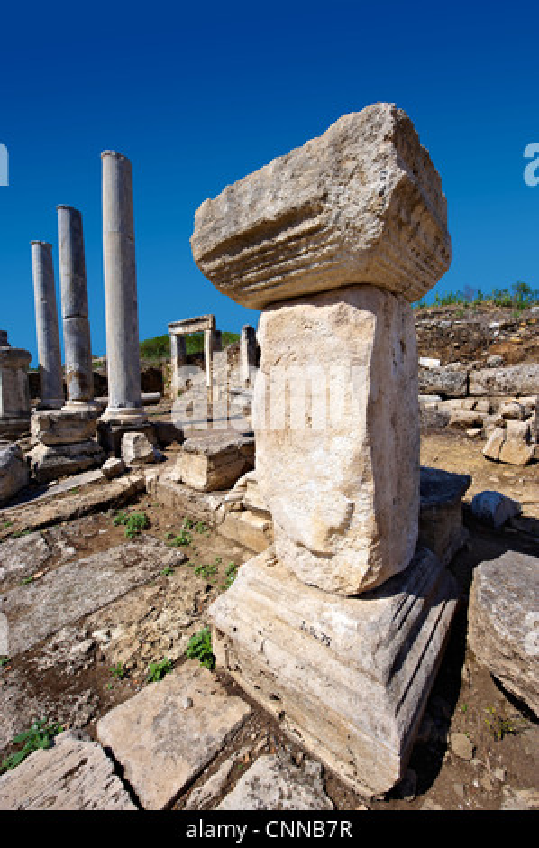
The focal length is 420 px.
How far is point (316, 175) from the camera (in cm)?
107.3
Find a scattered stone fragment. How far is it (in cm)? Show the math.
Location: (170, 733)
Edges: (125, 774), (220, 686)
Size in pixels = sqrt((220 - 125)^2 + (774 - 686)^2) = 129 px
True size: about 42.2 cm
Depth = focal length * true size / size in pixels = 420 * 42.2 / 129 = 137.4 cm
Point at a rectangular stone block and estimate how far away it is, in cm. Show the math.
Location: (330, 217)
Edges: (195, 258), (440, 183)
Size in pixels = sqrt((440 - 195)^2 + (258 - 183)^2) = 256 px
True size: about 69.6 cm
Depth = focal length * true size / size in pixels = 420 * 69.6 / 256 = 114.2 cm
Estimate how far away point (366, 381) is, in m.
1.21
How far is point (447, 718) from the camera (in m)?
1.35
